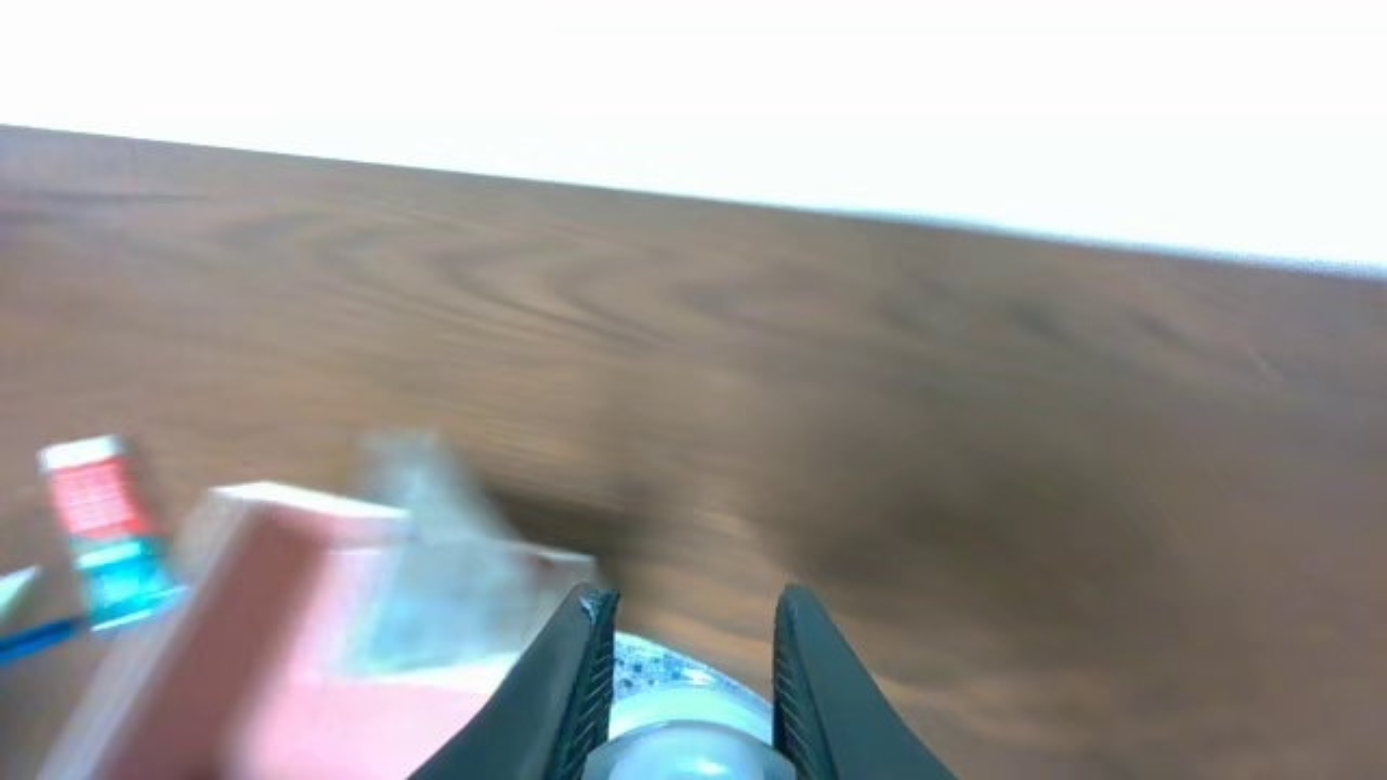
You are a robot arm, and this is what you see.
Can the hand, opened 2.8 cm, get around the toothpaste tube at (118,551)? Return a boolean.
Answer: False
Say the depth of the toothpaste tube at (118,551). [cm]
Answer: 43.8
